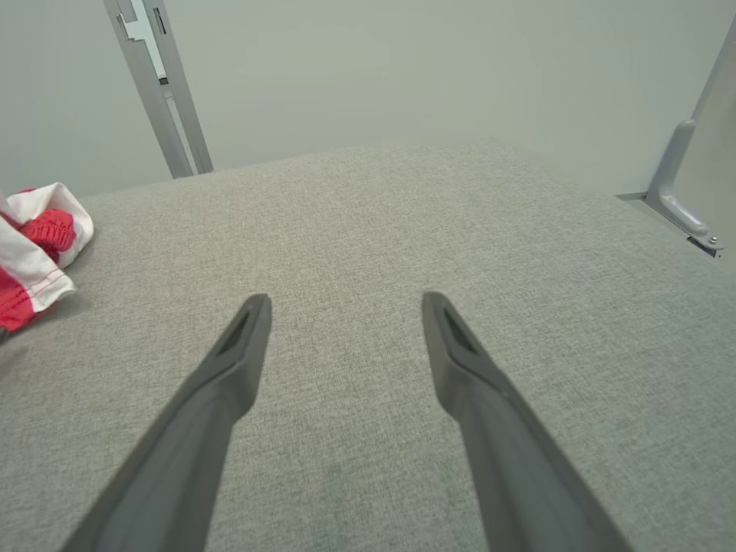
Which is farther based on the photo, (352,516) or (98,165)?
(98,165)

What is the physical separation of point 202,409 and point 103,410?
144 mm

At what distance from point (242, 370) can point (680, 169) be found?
123.8 centimetres

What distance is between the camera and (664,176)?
0.93 metres

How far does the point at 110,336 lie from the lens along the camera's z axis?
0.20 meters

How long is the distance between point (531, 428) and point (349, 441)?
0.11 metres

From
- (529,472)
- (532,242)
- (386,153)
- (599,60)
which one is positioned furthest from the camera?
(599,60)

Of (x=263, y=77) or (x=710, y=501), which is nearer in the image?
(x=710, y=501)

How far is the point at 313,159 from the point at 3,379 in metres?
0.32

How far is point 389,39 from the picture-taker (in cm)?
64.3

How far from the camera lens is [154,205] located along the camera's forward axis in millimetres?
329

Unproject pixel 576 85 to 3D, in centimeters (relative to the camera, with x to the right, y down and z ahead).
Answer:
(40.5, -37.1, 76.2)

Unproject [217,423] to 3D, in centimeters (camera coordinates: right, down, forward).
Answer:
(-2.9, 2.8, 7.0)

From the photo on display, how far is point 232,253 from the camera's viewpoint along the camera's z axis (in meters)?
0.26

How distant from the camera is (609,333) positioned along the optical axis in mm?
211

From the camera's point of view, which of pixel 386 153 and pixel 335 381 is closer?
pixel 335 381

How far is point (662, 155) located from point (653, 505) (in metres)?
1.01

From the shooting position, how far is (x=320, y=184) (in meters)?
0.35

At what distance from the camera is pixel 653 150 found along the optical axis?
0.89m

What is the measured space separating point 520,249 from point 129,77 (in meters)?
0.64

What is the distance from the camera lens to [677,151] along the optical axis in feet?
2.90

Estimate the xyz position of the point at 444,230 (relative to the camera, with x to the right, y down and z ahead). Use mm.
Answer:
(55, -33, 282)

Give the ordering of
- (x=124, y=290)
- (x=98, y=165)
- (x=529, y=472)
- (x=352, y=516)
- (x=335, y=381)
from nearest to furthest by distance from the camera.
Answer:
(x=529, y=472)
(x=352, y=516)
(x=335, y=381)
(x=124, y=290)
(x=98, y=165)
